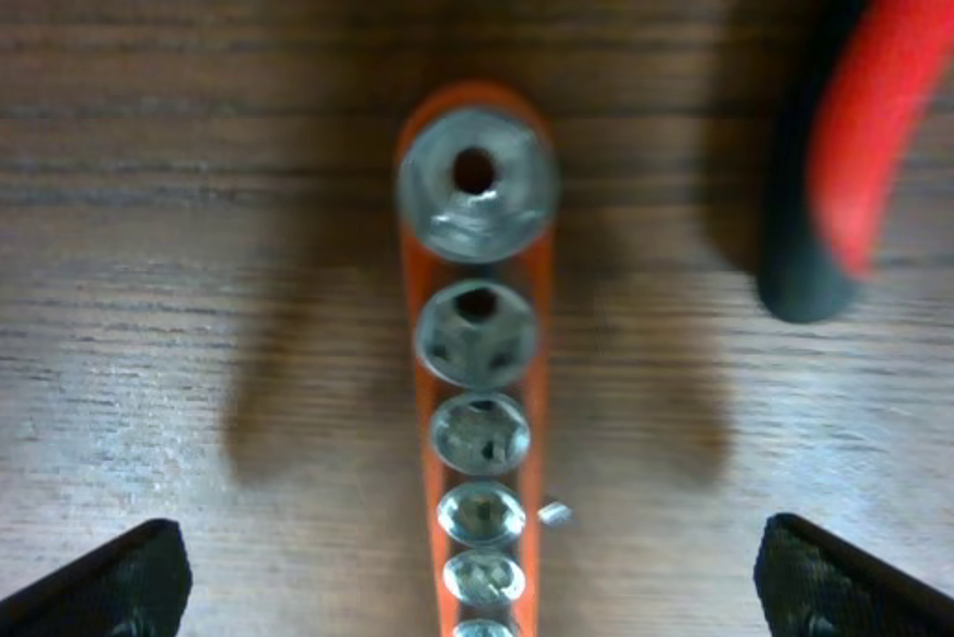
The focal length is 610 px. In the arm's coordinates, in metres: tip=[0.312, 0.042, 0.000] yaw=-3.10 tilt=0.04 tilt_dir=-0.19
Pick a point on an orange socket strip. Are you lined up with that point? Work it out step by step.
Orange socket strip: at (526, 270)
Where the gripper would land: (470, 548)
Error right in the image ≈ 0.007 m
Error up in the image ≈ 0.050 m
Image right, in the arm's axes = (cos(yaw), sin(yaw)) = (cos(-3.10), sin(-3.10)) = (-0.999, -0.042)
Image up, in the arm's axes = (-sin(yaw), cos(yaw)) = (0.042, -0.999)
Move = error right × image right + error up × image up = 0.007 × (-0.999, -0.042) + 0.050 × (0.042, -0.999) = (-0.005, -0.050) m
Goal = tip + move = (0.312, 0.042) + (-0.005, -0.050) = (0.307, -0.008) m
Length of the move = √((-0.005)² + (-0.050)²) = 0.050 m
Lined up (within 0.02 m)? 0.050 ≥ 0.02, so no
